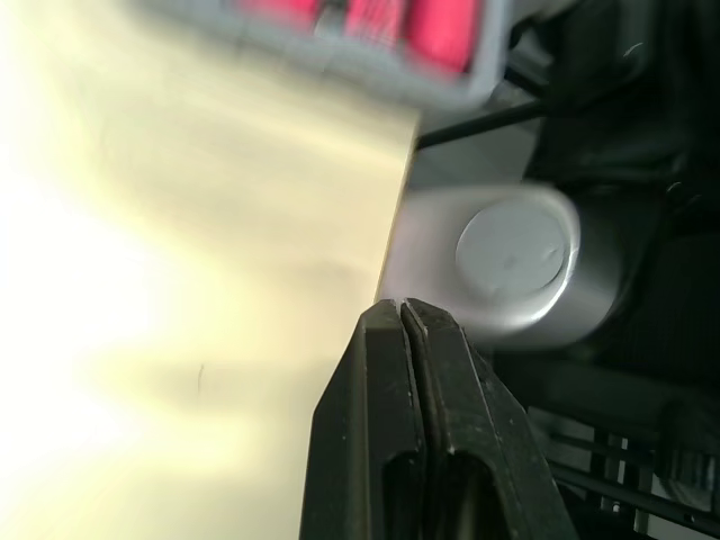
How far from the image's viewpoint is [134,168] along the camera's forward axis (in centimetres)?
12.4

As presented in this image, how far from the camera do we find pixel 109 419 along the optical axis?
11.7cm

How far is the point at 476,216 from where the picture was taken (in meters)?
0.260

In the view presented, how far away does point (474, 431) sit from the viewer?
58 mm

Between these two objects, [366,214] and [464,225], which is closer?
[366,214]

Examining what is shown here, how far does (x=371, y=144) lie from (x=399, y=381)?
0.347 feet

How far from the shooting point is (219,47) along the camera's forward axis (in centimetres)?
12.6

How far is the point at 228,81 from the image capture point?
0.432 feet

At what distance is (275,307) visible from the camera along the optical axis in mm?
136

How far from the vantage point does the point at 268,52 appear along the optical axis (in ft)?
0.413

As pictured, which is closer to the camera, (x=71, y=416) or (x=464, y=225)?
(x=71, y=416)

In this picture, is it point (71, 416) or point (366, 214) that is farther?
point (366, 214)

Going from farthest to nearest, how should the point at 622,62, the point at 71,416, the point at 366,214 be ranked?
1. the point at 622,62
2. the point at 366,214
3. the point at 71,416

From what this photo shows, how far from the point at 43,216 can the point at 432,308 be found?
0.342ft

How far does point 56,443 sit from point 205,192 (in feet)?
0.251

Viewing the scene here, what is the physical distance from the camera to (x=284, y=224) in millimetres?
139

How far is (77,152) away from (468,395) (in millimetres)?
119

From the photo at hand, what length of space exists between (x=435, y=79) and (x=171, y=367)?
12.2 cm

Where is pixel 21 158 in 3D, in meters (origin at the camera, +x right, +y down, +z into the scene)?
(-0.088, -0.030, 0.114)

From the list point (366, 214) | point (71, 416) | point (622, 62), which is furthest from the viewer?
point (622, 62)

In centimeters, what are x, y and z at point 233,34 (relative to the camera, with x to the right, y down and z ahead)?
(-3.5, -6.6, 12.0)

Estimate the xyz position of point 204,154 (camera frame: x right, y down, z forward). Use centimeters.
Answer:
(-4.6, -3.5, 13.0)

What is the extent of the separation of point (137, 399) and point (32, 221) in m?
0.054
